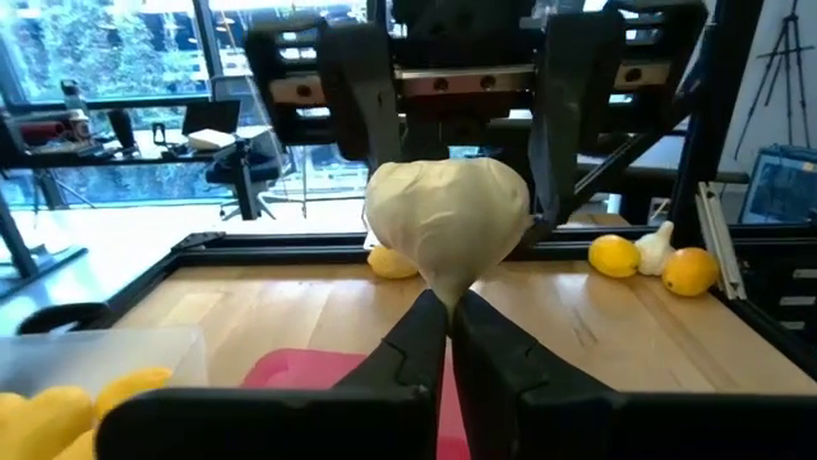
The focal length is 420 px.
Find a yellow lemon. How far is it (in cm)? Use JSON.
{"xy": [392, 267], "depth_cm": 52.9}
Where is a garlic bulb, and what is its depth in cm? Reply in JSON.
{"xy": [654, 247], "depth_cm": 52.6}
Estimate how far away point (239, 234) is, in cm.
66.6
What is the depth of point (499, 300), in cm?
49.2
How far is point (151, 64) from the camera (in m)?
2.82
